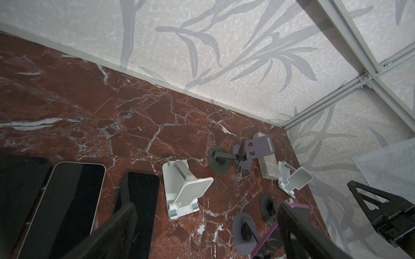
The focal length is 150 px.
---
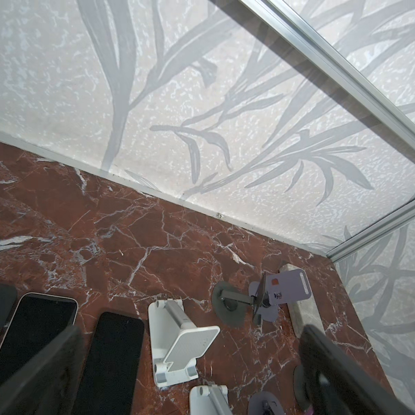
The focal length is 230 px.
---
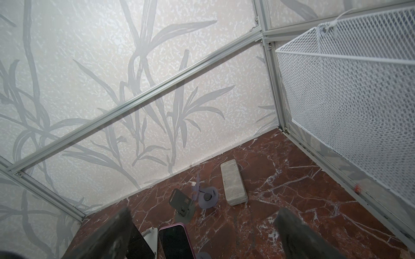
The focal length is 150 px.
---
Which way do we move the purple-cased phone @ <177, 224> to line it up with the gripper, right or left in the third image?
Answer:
right
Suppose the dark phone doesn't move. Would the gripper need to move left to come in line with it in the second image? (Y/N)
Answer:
Y
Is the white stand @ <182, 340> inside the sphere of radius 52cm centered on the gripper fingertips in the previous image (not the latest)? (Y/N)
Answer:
Y
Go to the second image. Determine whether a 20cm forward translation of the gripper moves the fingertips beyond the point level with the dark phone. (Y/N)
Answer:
Y
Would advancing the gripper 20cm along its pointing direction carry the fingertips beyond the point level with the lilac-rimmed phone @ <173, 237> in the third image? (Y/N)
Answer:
Y
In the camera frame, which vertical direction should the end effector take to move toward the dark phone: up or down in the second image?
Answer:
down
